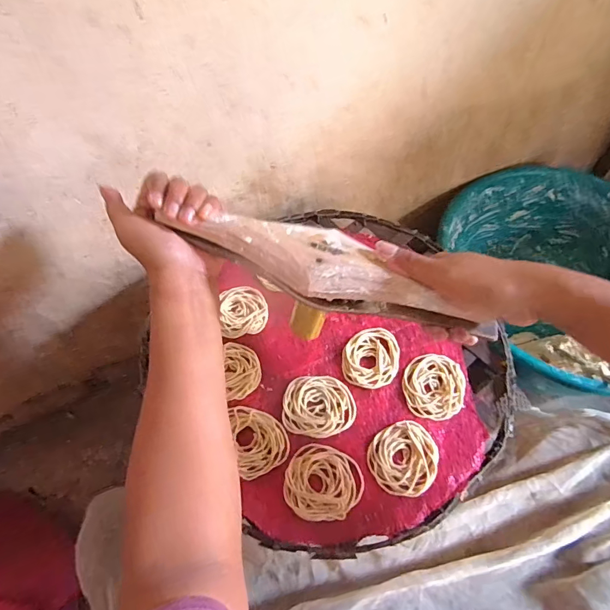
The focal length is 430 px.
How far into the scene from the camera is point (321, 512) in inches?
16.15

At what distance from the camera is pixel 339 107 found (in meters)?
0.534

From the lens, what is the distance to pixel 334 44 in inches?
18.32

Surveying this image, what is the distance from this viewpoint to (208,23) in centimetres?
38.9

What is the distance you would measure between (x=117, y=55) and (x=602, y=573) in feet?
2.210

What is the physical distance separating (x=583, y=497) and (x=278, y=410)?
1.164 ft

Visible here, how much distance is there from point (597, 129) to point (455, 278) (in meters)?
0.796

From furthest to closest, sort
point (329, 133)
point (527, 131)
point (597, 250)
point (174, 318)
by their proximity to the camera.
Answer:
1. point (597, 250)
2. point (527, 131)
3. point (329, 133)
4. point (174, 318)

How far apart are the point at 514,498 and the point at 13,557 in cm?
67.8

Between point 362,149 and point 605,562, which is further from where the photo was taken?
point 362,149

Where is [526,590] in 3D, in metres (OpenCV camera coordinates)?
(0.230, 0.296, 0.447)

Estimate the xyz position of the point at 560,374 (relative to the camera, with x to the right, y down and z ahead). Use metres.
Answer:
(0.356, 0.096, 0.600)

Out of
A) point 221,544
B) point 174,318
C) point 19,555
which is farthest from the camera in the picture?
point 19,555

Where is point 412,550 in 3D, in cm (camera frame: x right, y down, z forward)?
(11.8, 27.0, 47.2)

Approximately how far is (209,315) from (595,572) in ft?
1.529

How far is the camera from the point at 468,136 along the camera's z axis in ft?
2.294

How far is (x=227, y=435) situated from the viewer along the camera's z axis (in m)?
0.353

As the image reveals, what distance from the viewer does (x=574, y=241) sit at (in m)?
0.888

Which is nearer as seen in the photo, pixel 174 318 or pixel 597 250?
pixel 174 318

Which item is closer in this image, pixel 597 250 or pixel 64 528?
pixel 64 528

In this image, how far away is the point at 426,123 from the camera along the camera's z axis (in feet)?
2.073

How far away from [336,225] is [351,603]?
0.444 m

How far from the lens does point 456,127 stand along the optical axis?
2.200 ft
